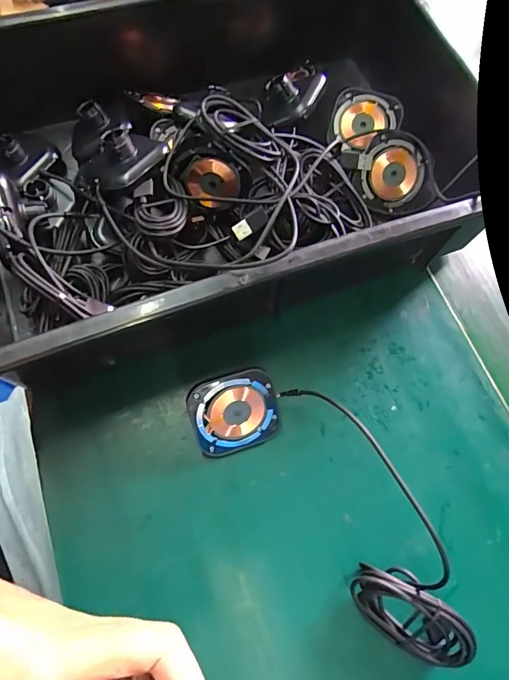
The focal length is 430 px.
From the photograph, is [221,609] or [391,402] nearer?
[221,609]

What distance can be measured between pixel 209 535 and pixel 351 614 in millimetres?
104

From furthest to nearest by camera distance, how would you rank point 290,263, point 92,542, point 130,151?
point 130,151 → point 92,542 → point 290,263

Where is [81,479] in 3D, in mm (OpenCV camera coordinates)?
(-121, 97, 298)

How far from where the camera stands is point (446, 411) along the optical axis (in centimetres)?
32.5

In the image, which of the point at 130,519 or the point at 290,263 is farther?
the point at 130,519

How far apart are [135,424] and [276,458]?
10.5 centimetres

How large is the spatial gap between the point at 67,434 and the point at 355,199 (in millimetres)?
286

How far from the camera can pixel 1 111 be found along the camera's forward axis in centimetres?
39.7

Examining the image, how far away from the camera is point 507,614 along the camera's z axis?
0.917 feet

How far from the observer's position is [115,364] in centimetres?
31.7

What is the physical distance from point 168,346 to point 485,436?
0.248 metres

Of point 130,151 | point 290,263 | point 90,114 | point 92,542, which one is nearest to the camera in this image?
point 290,263

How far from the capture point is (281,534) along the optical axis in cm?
29.5

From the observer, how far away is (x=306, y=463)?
30.7 centimetres

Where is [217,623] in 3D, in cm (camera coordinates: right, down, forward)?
(-2.4, 18.2, 27.4)

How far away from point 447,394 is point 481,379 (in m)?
0.030

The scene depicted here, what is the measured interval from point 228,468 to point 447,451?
0.530 feet

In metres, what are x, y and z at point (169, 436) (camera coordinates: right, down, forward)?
(-0.062, 0.070, 0.310)

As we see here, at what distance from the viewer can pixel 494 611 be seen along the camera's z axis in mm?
280

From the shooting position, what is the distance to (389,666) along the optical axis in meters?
0.266

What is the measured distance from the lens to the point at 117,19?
1.107 feet
